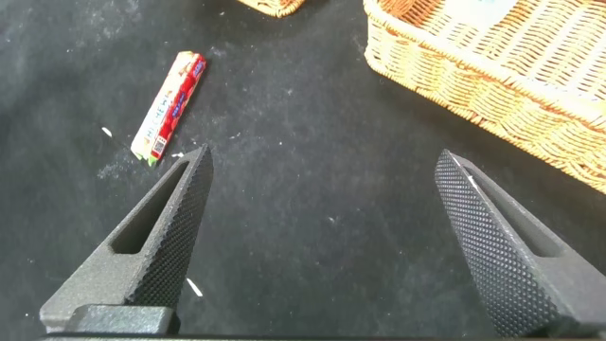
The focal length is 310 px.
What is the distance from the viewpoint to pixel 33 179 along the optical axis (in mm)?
354

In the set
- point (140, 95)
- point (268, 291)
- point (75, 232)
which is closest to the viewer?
point (268, 291)

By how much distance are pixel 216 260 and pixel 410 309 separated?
16.7cm

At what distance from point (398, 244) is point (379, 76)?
0.163 metres

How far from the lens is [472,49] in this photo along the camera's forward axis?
28.6 centimetres

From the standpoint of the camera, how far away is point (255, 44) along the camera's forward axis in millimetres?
352

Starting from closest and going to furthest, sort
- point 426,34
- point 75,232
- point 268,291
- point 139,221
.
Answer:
point 139,221 < point 426,34 < point 268,291 < point 75,232

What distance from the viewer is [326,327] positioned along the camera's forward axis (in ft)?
0.779

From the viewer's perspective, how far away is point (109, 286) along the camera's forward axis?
0.234ft

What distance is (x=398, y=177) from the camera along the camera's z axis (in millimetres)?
264

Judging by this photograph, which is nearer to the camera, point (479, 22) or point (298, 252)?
point (298, 252)

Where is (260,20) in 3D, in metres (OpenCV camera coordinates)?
(-0.047, -0.182, 0.363)

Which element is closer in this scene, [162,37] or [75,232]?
[75,232]

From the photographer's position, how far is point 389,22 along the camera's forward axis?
24.0 centimetres

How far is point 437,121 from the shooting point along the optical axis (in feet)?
0.897

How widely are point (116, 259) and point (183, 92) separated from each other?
0.292 m

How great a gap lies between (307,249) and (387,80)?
0.179 metres

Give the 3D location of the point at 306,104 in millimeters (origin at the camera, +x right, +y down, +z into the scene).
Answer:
(6, -69, 309)

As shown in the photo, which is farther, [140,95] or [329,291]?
[140,95]

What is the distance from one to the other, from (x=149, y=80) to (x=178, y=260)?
0.343 meters

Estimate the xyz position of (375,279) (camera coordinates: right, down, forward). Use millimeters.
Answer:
(59, 83, 241)

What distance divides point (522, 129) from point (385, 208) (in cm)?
12.0

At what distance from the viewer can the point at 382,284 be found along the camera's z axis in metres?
0.239
